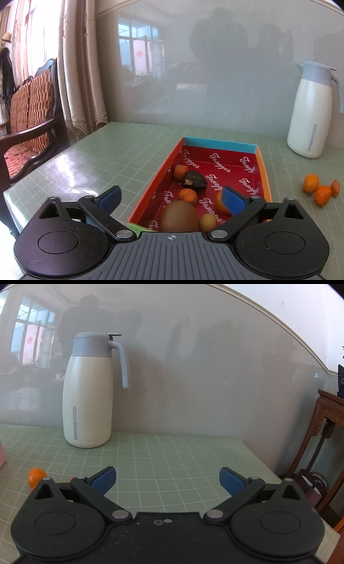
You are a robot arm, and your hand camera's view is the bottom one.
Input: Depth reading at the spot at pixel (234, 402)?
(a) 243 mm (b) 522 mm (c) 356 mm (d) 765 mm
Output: b
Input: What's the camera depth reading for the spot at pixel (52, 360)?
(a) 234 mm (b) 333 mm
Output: b
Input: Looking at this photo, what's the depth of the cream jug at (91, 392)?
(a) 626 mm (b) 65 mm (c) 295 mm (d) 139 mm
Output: c
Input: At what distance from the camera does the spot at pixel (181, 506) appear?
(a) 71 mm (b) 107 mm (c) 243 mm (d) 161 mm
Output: c
